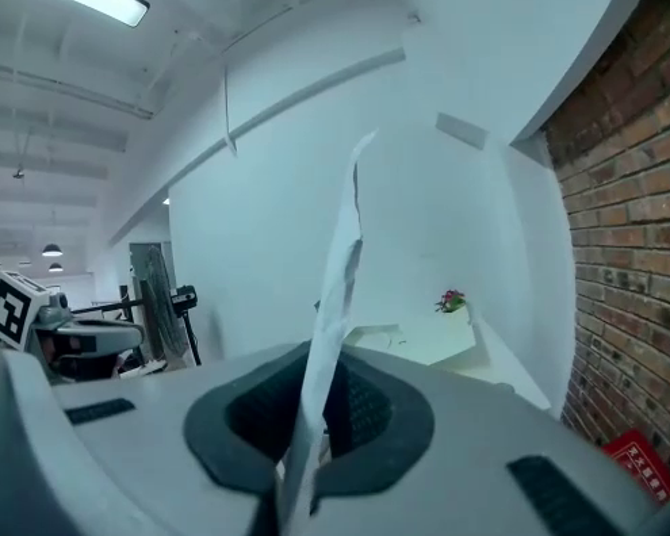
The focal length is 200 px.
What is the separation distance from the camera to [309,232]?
1088mm

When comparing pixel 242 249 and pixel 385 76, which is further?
pixel 242 249

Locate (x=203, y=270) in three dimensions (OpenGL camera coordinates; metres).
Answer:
(-1.051, -0.034, -1.460)

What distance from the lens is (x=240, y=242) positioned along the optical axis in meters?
1.281

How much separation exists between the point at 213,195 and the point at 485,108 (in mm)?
1738

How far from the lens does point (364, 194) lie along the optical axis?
3.155ft

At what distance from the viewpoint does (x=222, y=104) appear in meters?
1.173

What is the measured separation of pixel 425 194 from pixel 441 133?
1.030ft

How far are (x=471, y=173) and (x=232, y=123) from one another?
5.044ft

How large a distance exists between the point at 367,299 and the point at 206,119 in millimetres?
1868

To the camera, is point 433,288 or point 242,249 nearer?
point 433,288

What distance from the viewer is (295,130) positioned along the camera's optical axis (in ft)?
3.455

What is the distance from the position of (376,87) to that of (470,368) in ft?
4.289

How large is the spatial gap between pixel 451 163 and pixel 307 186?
734mm

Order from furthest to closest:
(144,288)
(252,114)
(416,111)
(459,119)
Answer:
(144,288) → (252,114) → (416,111) → (459,119)

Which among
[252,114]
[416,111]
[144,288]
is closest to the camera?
[416,111]

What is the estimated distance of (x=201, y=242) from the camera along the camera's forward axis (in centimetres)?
144.6

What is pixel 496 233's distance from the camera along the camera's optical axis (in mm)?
771

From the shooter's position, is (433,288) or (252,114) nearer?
(433,288)

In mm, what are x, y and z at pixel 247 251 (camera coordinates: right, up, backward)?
(-576, 105, -1263)

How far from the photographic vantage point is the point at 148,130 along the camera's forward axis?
5.633 ft

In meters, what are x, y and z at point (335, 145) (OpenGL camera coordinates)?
(0.009, 0.654, -0.983)

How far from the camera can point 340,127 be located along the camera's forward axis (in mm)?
960
